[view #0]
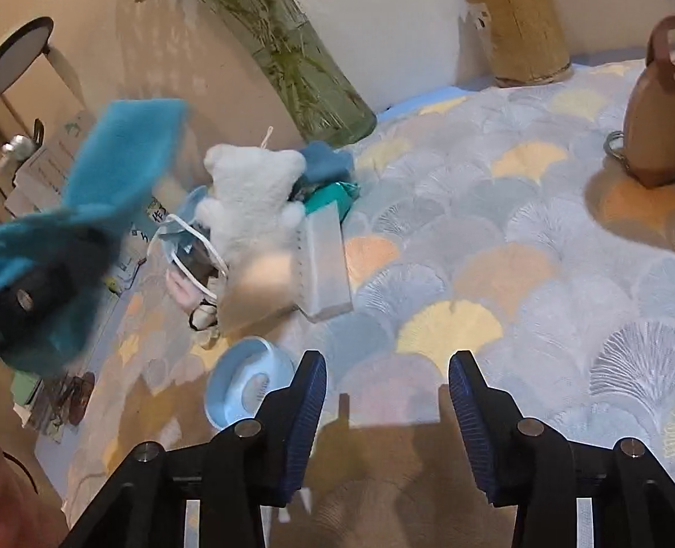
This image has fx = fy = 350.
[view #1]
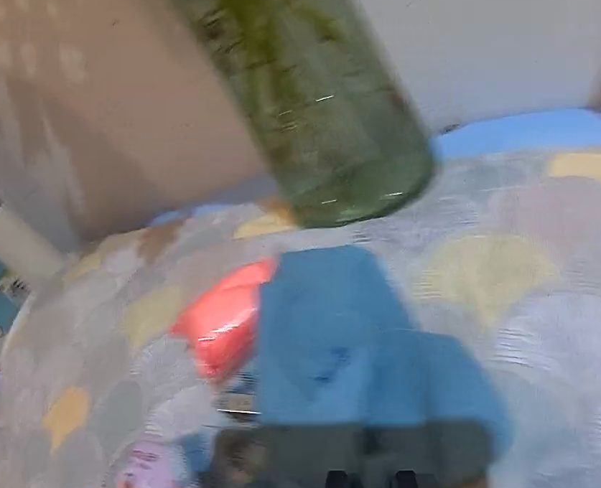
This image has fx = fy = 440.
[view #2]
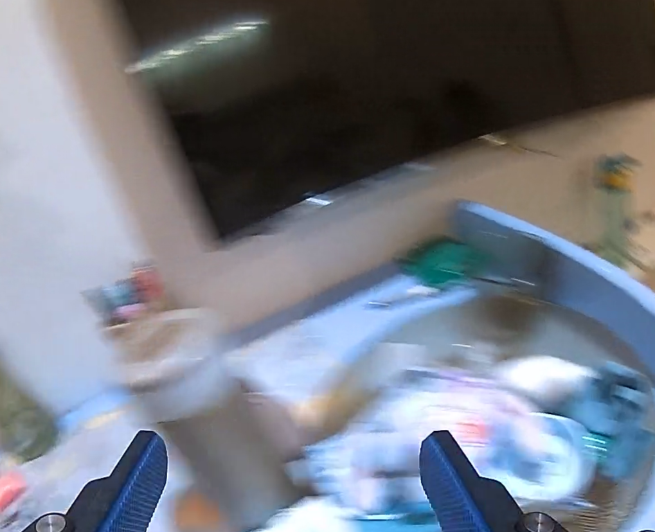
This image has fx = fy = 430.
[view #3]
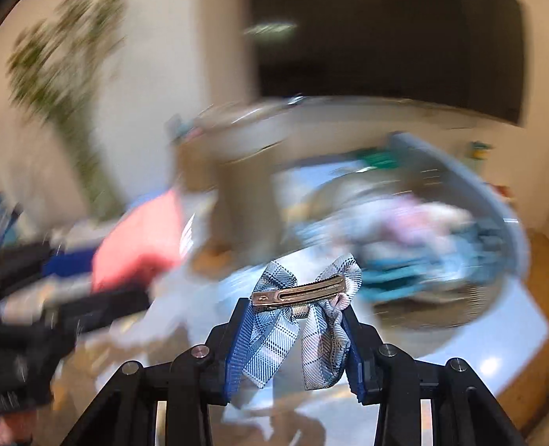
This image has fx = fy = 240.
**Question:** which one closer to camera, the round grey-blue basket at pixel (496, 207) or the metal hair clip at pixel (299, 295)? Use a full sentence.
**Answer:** In the depth comparison of the round grey-blue basket at pixel (496, 207) and the metal hair clip at pixel (299, 295), the closer one is the metal hair clip.

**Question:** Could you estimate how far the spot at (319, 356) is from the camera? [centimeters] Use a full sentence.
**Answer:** The estimated depth of the spot at (319, 356) from the camera is 9.2 centimeters.

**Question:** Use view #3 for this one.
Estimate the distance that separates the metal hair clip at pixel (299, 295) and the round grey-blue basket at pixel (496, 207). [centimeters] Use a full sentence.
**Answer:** From the metal hair clip at pixel (299, 295) to the round grey-blue basket at pixel (496, 207) it is 37.8 centimeters.

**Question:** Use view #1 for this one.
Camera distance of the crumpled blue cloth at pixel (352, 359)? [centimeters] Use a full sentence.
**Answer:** The crumpled blue cloth at pixel (352, 359) appears at a camera distance of 14.1 centimeters.

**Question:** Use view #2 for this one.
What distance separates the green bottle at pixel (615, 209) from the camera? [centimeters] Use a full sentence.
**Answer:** The camera is separated from the green bottle at pixel (615, 209) by 68.7 centimeters.

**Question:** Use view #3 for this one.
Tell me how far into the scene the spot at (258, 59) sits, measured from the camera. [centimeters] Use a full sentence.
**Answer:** The scene depth at the spot at (258, 59) is 34.1 centimeters.

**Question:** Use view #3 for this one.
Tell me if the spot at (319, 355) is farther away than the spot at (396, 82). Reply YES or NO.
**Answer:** NO.

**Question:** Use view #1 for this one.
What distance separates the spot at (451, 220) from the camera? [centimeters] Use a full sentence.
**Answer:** The spot at (451, 220) has a depth from the camera of 19.5 centimeters.

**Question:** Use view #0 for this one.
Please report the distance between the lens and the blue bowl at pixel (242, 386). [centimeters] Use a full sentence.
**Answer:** The blue bowl at pixel (242, 386) is at a depth of 22.9 centimeters.

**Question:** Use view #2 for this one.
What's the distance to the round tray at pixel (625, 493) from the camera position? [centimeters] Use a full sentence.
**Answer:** The round tray at pixel (625, 493) sits 20.5 centimeters from the camera.

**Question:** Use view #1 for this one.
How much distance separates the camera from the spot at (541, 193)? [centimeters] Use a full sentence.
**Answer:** The depth of the spot at (541, 193) is 18.1 centimeters.

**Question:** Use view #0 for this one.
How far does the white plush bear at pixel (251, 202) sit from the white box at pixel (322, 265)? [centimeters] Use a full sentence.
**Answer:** Measured in 3D, the distance from the white box at pixel (322, 265) to the white plush bear at pixel (251, 202) is 6.8 centimeters.

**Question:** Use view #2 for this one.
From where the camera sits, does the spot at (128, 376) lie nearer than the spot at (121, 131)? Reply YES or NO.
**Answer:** YES.

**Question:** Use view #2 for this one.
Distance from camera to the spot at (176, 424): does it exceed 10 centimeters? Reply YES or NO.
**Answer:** YES.

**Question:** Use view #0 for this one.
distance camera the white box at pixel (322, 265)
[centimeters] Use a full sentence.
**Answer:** The white box at pixel (322, 265) has a depth from the camera of 23.0 centimeters.

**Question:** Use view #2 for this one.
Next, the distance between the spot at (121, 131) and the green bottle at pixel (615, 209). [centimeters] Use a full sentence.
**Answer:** In the real scene, the spot at (121, 131) and the green bottle at pixel (615, 209) are separated by 83.0 centimeters, point to point.

